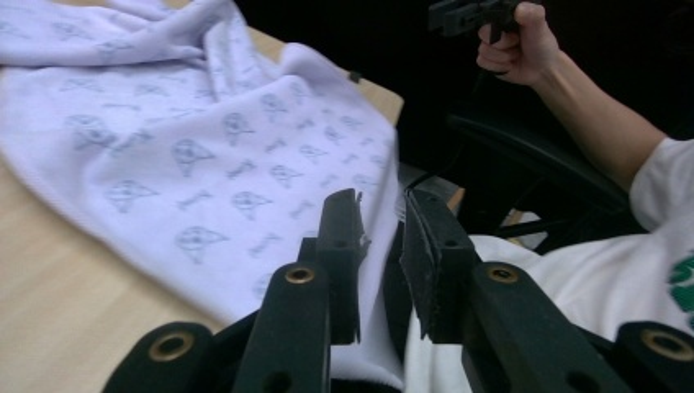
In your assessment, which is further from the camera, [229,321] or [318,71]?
[318,71]

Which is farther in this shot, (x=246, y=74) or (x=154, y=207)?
(x=246, y=74)

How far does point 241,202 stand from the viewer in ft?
0.871

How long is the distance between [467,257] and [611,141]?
0.516 m

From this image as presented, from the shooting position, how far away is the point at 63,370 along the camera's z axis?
0.519 feet

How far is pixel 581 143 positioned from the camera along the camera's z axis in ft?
1.620

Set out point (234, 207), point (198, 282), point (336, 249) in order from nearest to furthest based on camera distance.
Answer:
1. point (336, 249)
2. point (198, 282)
3. point (234, 207)

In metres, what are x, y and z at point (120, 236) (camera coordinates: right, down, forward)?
(-0.134, 0.023, 0.208)

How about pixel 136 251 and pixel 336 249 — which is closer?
pixel 336 249

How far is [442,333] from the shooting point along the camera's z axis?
78 mm

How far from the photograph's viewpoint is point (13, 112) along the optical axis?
0.857ft

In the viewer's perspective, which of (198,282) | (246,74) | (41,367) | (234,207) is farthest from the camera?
(246,74)

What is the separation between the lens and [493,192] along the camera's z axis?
1.688ft

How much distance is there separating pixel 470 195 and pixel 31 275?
50.0 cm

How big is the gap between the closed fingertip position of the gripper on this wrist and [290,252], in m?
0.145

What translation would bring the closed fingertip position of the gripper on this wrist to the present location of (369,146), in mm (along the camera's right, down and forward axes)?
(15, -64, 289)

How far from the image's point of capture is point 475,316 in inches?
2.72

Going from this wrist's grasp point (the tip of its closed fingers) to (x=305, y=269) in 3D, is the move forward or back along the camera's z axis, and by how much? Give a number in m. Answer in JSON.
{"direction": "back", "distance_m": 0.041}

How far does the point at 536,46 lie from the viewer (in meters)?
0.409

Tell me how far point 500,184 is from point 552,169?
0.070 meters

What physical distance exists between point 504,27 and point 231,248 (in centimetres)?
37.7

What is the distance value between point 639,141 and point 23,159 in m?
0.624

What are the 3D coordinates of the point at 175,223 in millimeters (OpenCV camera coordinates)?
(-111, 17, 230)

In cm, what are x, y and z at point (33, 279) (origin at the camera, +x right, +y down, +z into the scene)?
(-16.2, 4.2, 18.2)

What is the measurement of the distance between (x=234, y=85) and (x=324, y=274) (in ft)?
1.167

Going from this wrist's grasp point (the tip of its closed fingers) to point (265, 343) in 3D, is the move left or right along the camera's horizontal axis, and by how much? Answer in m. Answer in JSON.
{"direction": "left", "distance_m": 0.022}

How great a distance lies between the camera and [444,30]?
15.04 inches
